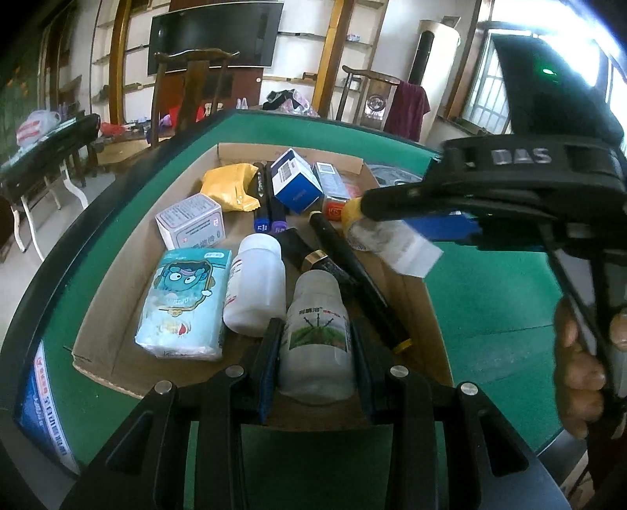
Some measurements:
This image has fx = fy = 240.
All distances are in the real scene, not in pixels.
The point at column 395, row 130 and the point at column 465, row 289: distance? 122.8 centimetres
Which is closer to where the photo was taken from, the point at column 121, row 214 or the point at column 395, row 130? The point at column 121, row 214
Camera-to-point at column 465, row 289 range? 21.0 centimetres
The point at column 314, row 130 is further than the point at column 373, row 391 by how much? 43.1 centimetres
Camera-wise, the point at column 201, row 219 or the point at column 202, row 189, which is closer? The point at column 201, row 219
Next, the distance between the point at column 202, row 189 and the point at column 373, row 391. 21.6 centimetres
